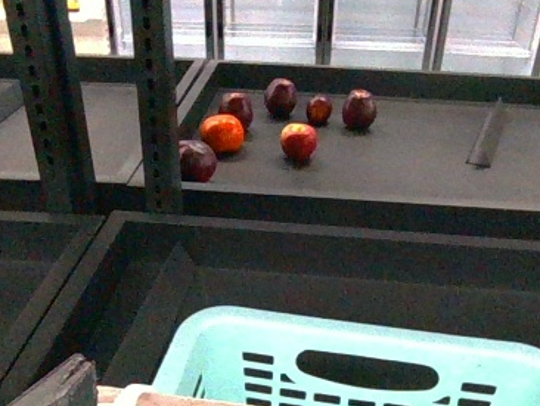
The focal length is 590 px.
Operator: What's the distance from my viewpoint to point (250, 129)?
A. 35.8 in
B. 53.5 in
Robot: B
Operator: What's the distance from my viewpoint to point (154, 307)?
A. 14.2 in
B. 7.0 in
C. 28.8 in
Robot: C
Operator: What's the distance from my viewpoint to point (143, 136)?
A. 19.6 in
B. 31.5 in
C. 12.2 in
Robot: B
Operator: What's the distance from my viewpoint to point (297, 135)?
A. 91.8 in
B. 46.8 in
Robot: B
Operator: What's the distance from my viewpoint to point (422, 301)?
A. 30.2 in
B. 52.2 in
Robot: A
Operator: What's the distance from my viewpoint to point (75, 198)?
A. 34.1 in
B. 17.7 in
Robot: A
